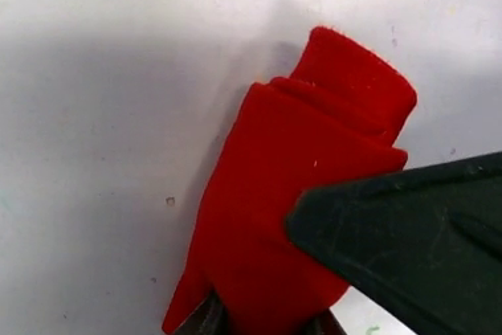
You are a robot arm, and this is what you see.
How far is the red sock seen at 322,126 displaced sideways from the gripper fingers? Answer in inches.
Best guess: 0.5 inches right.
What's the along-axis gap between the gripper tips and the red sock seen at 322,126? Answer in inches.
Roughly 0.6 inches ahead of the tips.
